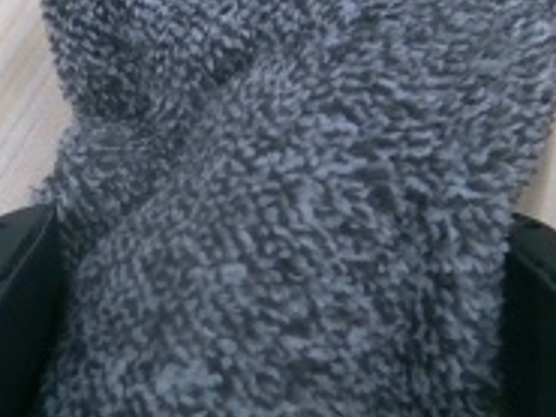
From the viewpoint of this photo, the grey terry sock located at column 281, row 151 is 3.0 inches away.
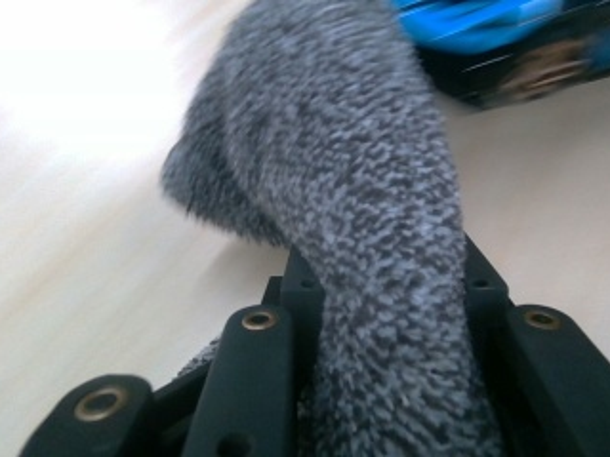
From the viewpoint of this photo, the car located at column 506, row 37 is 4.9 inches away.
